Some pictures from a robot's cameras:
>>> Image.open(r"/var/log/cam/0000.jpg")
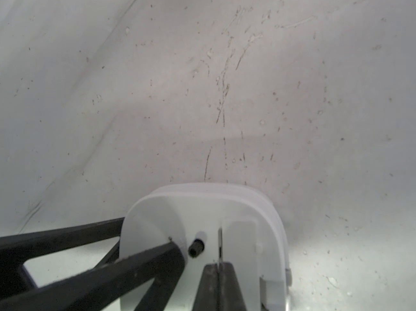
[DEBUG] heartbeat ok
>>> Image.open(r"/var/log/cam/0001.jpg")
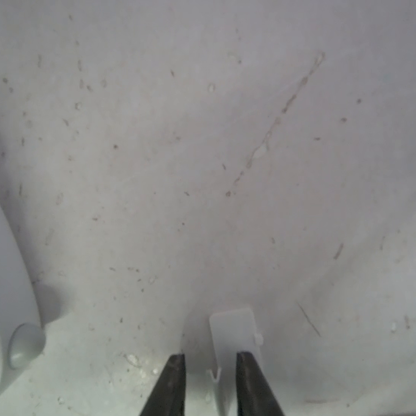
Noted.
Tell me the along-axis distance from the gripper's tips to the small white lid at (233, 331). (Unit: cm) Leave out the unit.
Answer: 0.8
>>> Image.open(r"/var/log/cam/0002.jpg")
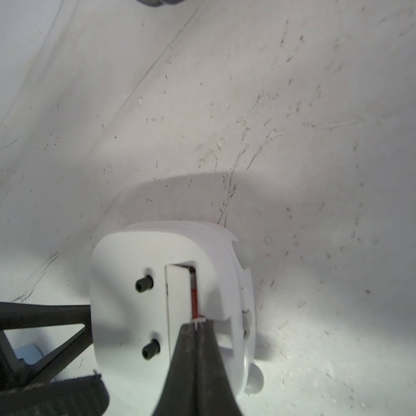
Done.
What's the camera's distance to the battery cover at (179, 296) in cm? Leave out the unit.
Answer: 10.7
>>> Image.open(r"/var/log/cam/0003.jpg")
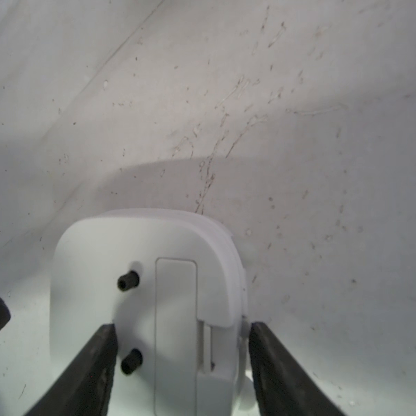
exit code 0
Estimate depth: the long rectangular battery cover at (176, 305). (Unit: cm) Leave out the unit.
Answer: 9.1
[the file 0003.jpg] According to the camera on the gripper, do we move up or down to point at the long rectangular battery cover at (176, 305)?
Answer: up
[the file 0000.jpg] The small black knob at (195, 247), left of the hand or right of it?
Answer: left
